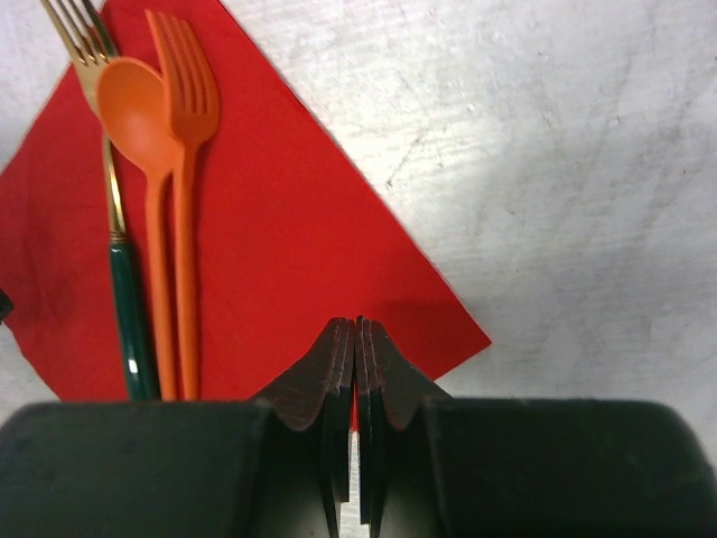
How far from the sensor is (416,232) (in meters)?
0.162

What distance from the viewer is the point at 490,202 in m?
0.153

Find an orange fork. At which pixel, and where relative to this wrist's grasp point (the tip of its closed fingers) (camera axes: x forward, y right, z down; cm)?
(185, 95), offset (1.2, -6.0, -8.2)

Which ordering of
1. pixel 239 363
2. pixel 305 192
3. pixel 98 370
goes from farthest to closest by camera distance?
pixel 98 370 > pixel 239 363 > pixel 305 192

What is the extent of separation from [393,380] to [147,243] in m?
0.152

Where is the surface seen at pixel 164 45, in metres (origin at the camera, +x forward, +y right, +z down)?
(0.156, -0.069, -0.079)

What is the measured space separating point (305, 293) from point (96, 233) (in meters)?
0.106

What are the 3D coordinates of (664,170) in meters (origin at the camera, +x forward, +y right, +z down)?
(0.136, 0.096, -0.030)

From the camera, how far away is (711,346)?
142 millimetres

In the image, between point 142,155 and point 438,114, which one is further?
point 142,155

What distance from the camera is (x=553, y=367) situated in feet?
0.517

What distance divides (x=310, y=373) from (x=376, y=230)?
8.3 centimetres

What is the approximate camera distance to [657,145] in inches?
5.32

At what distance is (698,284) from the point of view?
0.139m

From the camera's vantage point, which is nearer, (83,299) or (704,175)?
(704,175)

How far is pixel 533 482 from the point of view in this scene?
0.097ft

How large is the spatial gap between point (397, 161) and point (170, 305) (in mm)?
119

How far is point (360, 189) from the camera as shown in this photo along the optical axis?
6.46 inches
